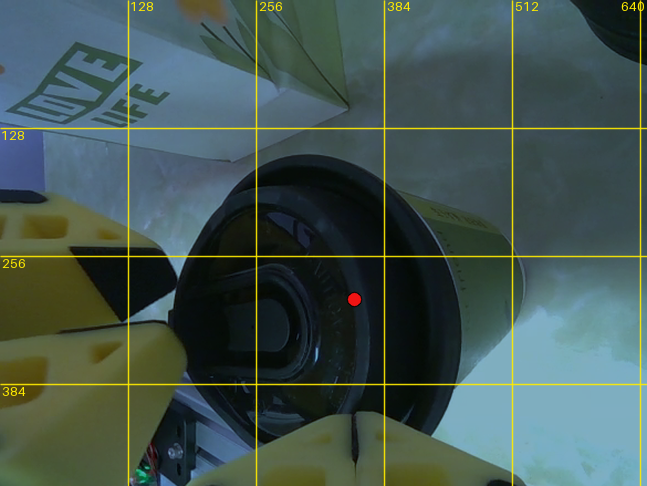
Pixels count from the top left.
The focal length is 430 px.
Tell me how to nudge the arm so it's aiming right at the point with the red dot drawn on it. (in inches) 0.0 in to the right; 1.1 in up.
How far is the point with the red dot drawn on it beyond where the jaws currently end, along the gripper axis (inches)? 0.4 in.
